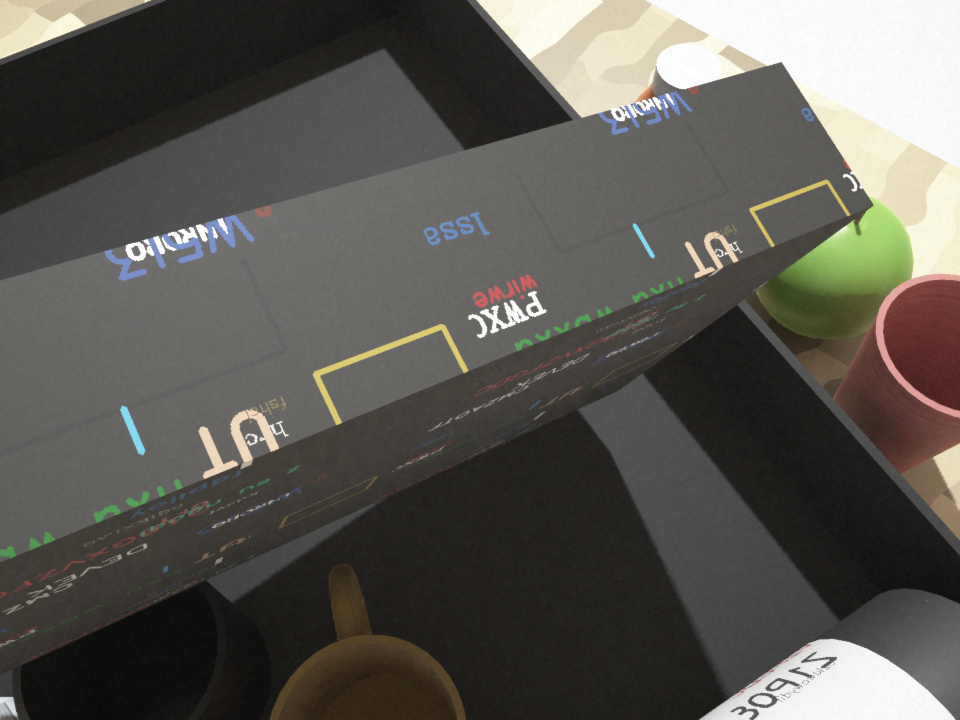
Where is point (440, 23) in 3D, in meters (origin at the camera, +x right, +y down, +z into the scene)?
(-0.024, -0.204, 0.532)

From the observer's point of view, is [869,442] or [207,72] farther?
[207,72]

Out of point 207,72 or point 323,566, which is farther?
point 207,72

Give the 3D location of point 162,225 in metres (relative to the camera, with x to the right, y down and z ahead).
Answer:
(-0.182, -0.077, 0.501)

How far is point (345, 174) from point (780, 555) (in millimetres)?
318

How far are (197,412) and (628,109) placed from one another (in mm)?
146

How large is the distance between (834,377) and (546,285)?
0.296 meters

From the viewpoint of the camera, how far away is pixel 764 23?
5.806 feet

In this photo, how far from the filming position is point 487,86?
516 mm

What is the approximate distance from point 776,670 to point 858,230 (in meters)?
0.212

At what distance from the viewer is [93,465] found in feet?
0.558

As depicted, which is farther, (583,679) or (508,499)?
(508,499)

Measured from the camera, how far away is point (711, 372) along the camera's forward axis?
1.456 ft

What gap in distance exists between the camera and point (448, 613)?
40.0 centimetres

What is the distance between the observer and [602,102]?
549 millimetres

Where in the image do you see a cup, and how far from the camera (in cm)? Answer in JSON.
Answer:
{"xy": [920, 361], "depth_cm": 42.1}

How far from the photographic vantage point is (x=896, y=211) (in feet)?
1.670

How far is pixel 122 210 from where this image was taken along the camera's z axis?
50.6cm
